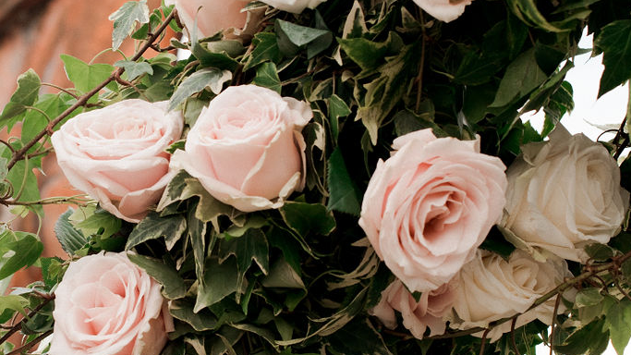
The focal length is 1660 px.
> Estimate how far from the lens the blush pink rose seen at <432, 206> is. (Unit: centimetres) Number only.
90
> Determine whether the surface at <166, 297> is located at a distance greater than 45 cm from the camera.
Yes
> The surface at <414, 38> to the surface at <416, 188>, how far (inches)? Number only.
4
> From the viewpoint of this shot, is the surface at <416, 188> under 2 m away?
Yes
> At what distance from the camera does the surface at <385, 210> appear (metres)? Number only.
0.90
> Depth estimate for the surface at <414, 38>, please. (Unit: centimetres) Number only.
94
